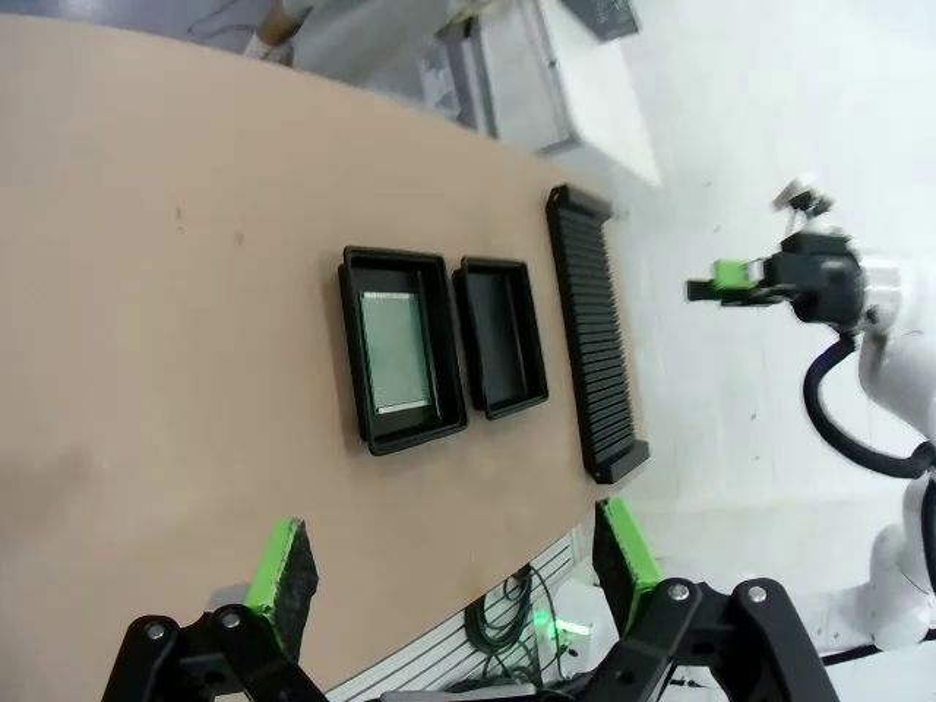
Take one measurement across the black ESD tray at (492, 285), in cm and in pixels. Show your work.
Actual size ≈ 18.6 cm
Opposite edges: (488, 260), (512, 413)
Size in the image = √((512 - 488)² + (413 - 260)²) = 155 px
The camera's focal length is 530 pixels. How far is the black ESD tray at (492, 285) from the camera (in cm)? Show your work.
Distance from the camera = focal length · actual size / size in the image = 530 · 18.6 / 155 = 63.6 cm
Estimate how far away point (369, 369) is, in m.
0.464
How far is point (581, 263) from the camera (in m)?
0.840
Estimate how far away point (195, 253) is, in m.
0.369
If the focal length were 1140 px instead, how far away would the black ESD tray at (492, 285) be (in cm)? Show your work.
Distance from the camera = focal length · actual size / size in the image = 1140 · 18.6 / 155 = 136.8 cm
